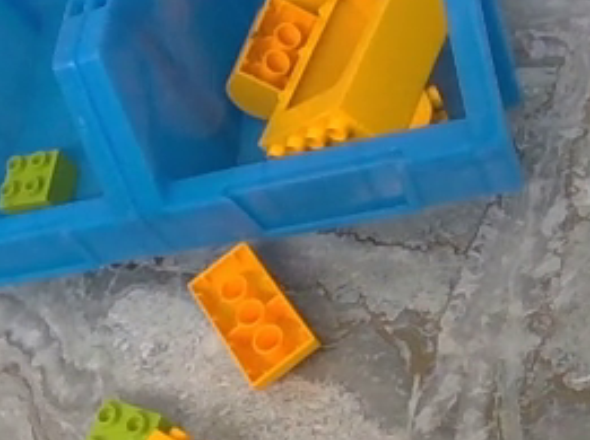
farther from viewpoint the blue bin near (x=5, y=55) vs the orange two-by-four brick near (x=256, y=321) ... the blue bin
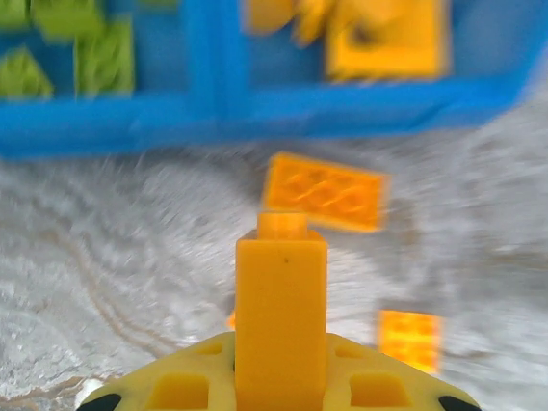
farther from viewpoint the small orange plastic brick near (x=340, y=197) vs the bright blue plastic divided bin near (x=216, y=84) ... the small orange plastic brick
